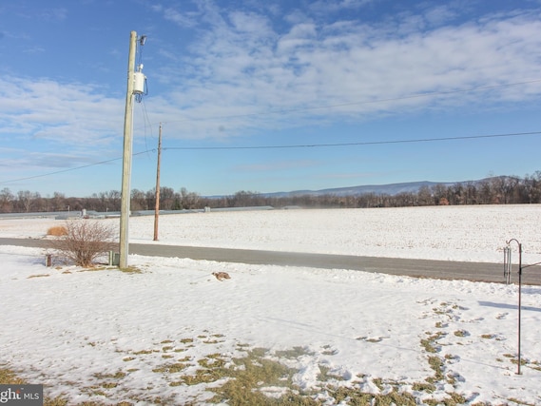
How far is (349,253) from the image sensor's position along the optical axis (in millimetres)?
19422

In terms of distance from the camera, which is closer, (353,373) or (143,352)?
(353,373)

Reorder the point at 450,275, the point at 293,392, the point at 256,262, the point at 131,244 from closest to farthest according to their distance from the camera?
the point at 293,392
the point at 450,275
the point at 256,262
the point at 131,244

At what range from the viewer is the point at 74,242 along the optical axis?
530 inches

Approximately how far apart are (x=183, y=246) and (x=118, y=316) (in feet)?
52.1

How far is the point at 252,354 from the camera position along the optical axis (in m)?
5.40

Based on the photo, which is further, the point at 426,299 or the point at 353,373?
the point at 426,299

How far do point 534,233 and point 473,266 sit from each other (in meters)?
17.6

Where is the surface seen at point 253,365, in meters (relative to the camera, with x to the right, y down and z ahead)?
(-0.22, 2.09, 4.96)

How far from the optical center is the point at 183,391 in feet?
13.8

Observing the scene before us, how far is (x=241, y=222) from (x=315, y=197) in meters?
15.0

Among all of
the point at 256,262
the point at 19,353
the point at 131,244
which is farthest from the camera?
the point at 131,244

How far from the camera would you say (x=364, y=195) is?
4945 centimetres

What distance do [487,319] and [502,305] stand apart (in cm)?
143

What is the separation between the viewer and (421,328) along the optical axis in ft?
21.0

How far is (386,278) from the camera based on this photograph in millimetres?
11566

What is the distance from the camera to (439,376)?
14.8 feet

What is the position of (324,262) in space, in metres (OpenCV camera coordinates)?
(2.25, 2.48, 15.83)

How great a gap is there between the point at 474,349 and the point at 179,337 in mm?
4419

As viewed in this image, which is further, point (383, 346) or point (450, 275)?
point (450, 275)

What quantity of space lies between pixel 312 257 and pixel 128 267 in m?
8.27

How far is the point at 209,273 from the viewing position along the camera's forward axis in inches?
482

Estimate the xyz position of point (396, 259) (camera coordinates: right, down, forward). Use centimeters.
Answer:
(565, 251, 1700)
